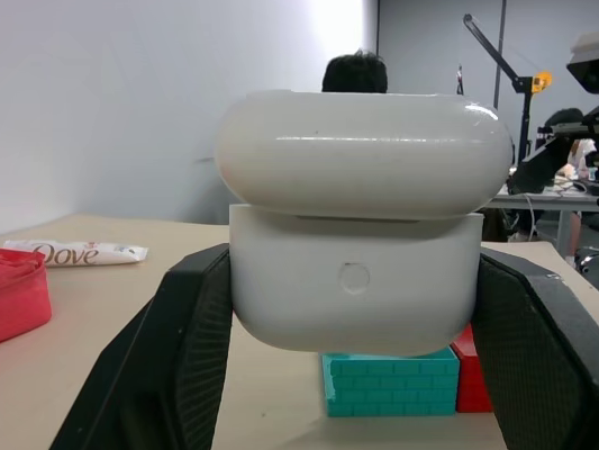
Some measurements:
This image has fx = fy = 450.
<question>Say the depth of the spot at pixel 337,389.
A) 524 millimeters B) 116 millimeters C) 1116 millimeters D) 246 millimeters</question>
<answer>D)</answer>
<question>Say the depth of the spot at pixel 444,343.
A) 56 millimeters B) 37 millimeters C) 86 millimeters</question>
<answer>C)</answer>
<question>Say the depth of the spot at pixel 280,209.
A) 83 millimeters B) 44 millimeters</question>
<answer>A)</answer>
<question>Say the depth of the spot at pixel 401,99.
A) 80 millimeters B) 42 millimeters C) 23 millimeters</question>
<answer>A)</answer>
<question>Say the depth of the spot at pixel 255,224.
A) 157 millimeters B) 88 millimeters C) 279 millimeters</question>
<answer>B)</answer>
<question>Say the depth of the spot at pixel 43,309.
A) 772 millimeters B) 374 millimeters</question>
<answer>B)</answer>
